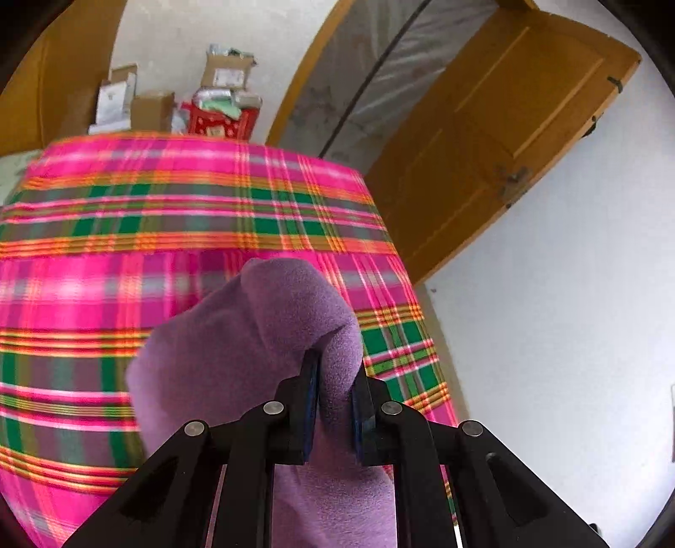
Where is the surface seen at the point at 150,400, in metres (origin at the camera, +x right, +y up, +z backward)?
(-0.170, -0.101, -0.179)

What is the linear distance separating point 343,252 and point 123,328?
33.8 cm

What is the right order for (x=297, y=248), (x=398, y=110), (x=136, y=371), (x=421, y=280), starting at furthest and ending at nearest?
(x=398, y=110) > (x=421, y=280) > (x=297, y=248) > (x=136, y=371)

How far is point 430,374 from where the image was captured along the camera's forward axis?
1.231ft

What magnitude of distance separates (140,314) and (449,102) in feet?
5.459

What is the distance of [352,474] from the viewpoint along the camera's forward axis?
83 millimetres

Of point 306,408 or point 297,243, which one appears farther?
point 297,243

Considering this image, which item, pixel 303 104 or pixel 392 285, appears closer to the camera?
pixel 392 285

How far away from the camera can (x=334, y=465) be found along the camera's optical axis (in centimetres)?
8.5

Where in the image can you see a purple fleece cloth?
(253,350)

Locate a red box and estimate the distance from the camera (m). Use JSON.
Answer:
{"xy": [220, 122], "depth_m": 0.800}

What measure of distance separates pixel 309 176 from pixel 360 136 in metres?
1.387

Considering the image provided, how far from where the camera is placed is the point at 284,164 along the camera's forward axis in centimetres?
48.9

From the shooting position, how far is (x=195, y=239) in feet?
1.003

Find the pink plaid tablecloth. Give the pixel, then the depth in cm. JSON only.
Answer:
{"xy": [169, 219], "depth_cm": 29.9}

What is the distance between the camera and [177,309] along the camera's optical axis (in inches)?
9.93

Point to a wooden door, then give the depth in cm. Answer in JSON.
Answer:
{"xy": [506, 127], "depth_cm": 78.9}

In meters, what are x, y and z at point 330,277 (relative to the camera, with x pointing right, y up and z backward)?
(-0.008, 0.018, -0.380)

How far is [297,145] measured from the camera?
1.547m

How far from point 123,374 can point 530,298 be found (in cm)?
125.2

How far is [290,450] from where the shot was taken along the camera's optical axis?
6.4cm
